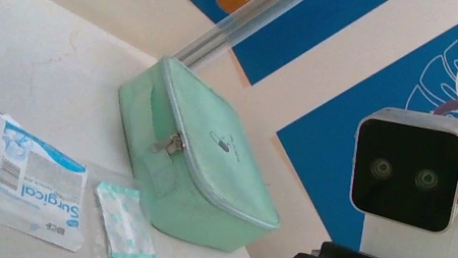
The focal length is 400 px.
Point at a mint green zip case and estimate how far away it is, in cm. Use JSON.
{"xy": [206, 196], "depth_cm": 46.6}
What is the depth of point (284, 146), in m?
0.776
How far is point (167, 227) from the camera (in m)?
0.491
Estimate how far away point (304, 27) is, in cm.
79.5
